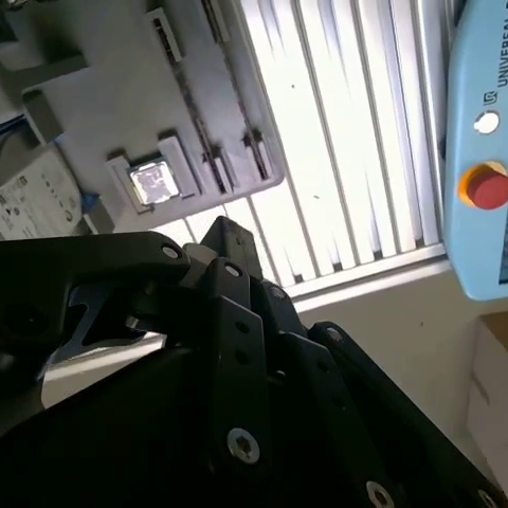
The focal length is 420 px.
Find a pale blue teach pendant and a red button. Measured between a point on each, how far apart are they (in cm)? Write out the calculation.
Pale blue teach pendant: at (496, 139), depth ≈ 31.2 cm
Red button: at (488, 187), depth ≈ 31.2 cm
Gap across the image ≈ 3.7 cm
Depth gap = 31.2 − 31.2 = 0.0 cm
Total distance = √(gap across the image² + depth gap²) = √(3.7² + 0.0²) = 3.7 cm
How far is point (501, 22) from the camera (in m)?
0.27
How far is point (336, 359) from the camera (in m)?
0.11
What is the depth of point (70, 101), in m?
0.33
